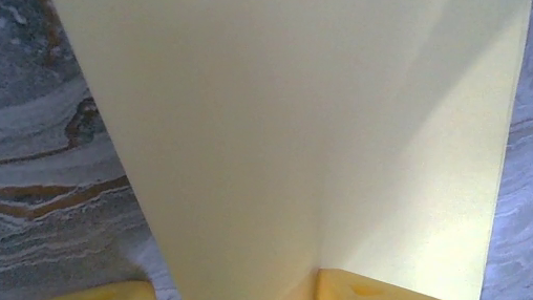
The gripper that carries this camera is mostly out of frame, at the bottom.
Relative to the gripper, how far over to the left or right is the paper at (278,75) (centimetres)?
For the fingers to line up with the paper at (278,75), the hand should shift 0.9 centimeters right.
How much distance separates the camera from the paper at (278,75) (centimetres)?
The paper at (278,75) has a depth from the camera of 7.6 centimeters.
